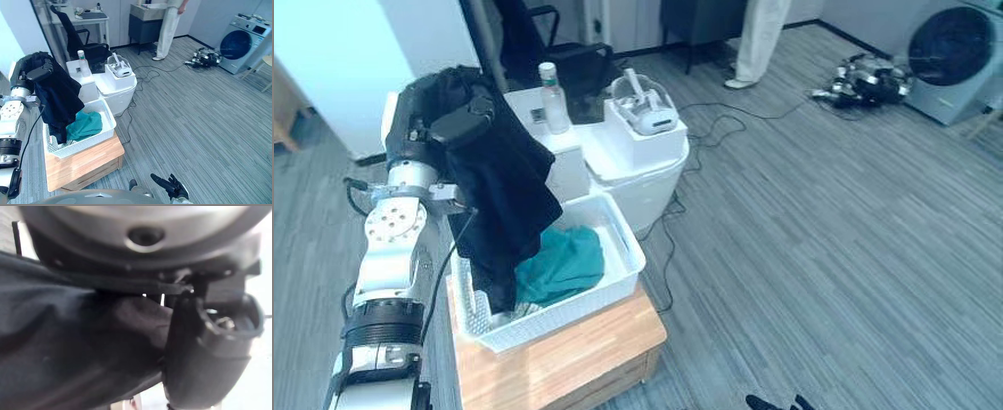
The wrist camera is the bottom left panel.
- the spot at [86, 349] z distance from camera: 77 millimetres.
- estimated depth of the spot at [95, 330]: 83 millimetres.
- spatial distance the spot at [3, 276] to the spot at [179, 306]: 106 millimetres.
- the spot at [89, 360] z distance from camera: 74 millimetres.
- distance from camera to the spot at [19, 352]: 63 millimetres.
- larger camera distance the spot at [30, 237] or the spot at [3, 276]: The spot at [3, 276].
